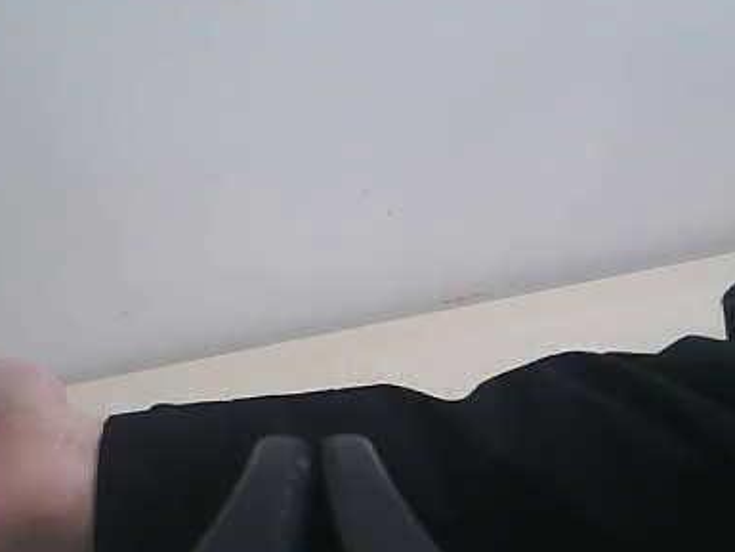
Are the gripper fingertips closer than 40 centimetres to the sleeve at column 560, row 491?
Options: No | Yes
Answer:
Yes
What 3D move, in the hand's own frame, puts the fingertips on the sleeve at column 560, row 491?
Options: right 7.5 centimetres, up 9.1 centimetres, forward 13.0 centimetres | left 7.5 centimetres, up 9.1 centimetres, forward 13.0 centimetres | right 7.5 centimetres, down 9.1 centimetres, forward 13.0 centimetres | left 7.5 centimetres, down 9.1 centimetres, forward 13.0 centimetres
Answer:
right 7.5 centimetres, down 9.1 centimetres, forward 13.0 centimetres
